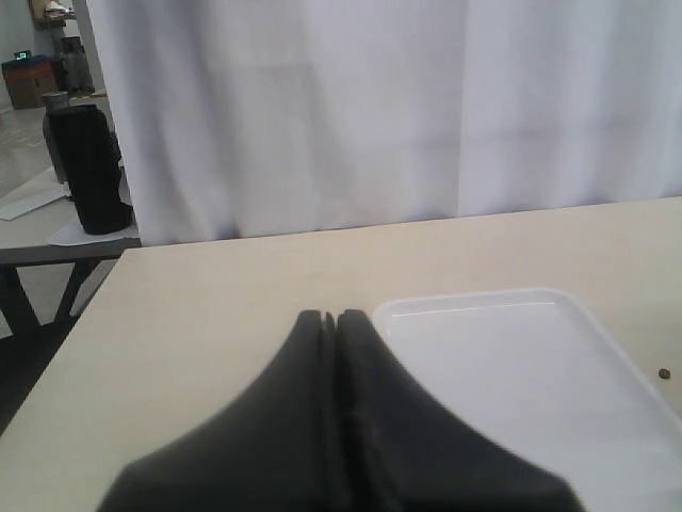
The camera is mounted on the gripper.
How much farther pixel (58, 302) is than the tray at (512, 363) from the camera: 62.7cm.
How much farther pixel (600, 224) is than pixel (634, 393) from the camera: 28.3cm.
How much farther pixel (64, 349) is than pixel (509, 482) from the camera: 48.0cm.
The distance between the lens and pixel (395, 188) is 72.3cm.
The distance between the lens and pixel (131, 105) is 64.9cm.
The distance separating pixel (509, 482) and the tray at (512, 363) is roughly 42.9cm.
